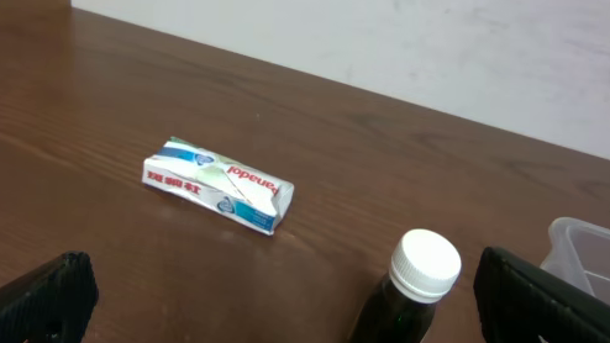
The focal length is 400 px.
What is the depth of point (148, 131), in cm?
42.3
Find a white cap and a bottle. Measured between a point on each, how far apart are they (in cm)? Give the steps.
White cap: pixel (425, 260), depth: about 18.3 cm
Bottle: pixel (398, 312), depth: about 19.0 cm
Difference across the image: about 2.9 cm
Depth difference = 19.0 - 18.3 = 0.7 cm
Straight-line distance = sqrt(difference across the image^2 + depth difference^2) = sqrt(2.9^2 + 0.7^2) = 3.0 cm
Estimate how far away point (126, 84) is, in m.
0.500
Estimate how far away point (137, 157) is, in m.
0.385
